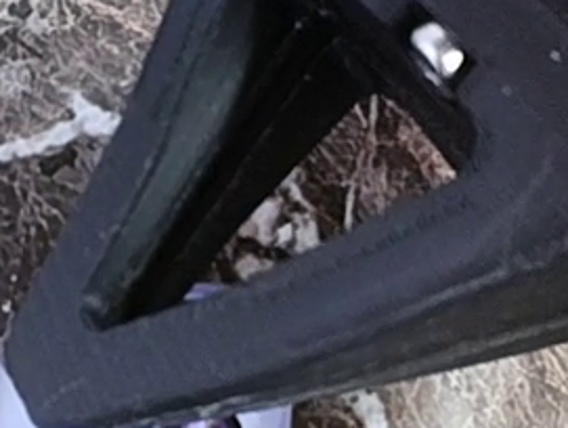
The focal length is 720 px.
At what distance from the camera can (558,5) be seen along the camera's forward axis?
5.2 centimetres

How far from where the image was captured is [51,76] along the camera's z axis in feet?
0.505

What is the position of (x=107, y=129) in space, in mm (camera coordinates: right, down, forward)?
(-38, -19, 154)

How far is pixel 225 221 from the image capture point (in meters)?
0.093

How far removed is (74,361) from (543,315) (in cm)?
5.1

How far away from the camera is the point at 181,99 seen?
0.079m

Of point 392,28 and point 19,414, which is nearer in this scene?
point 392,28

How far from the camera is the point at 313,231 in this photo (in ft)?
0.518

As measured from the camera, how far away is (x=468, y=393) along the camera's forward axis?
157 millimetres

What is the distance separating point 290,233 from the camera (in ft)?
0.514

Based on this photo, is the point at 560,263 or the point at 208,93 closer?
the point at 560,263

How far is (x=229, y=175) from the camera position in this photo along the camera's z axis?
0.293ft

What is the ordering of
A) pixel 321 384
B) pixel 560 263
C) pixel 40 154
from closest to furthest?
pixel 560 263 → pixel 321 384 → pixel 40 154

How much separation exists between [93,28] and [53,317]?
0.097 meters

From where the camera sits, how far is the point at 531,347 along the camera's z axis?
0.083 m

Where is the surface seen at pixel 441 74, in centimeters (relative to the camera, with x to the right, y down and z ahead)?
(1.3, -1.2, 5.9)

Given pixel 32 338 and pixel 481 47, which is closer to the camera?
pixel 481 47

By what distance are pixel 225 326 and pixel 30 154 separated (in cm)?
9.5

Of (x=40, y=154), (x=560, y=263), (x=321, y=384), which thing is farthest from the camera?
(x=40, y=154)

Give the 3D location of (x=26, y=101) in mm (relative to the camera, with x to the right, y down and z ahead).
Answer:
(-57, -25, 151)

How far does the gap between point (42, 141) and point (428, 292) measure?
0.114 m

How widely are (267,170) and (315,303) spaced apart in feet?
0.114

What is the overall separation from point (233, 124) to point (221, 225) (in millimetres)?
14
